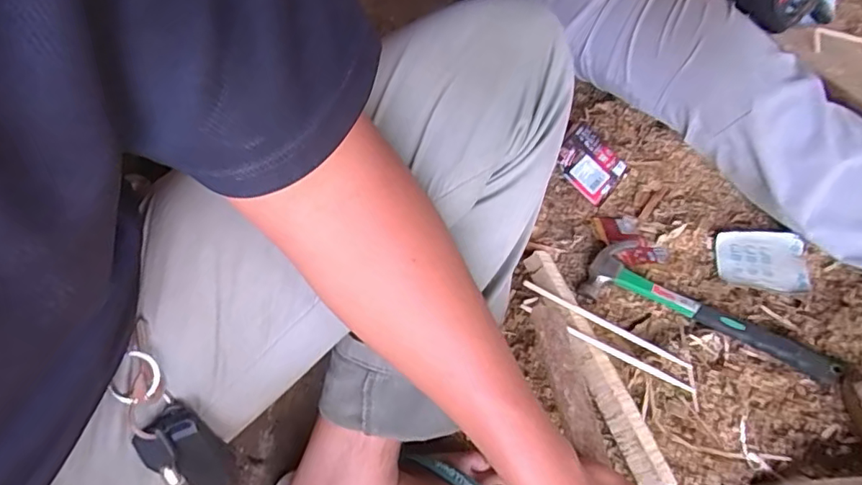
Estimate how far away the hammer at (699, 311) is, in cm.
61.3
